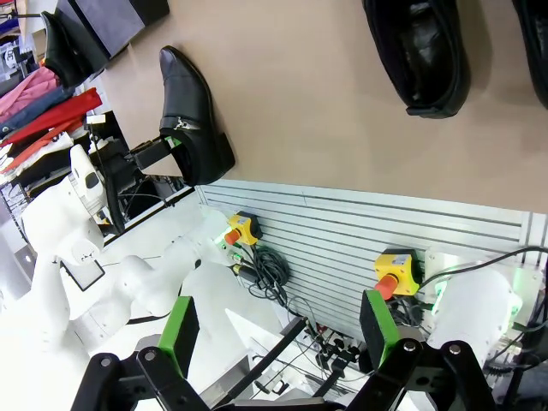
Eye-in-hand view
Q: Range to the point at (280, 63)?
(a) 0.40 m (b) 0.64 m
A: a
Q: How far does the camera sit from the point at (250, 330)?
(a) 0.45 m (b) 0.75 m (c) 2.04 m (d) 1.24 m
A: d
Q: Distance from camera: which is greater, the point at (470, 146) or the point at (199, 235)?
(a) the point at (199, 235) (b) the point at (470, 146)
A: a
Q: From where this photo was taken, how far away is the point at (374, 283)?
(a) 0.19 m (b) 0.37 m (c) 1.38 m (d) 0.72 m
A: d
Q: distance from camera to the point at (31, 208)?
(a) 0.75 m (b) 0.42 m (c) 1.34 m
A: b
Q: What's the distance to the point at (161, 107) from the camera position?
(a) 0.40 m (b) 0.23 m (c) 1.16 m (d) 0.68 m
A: d
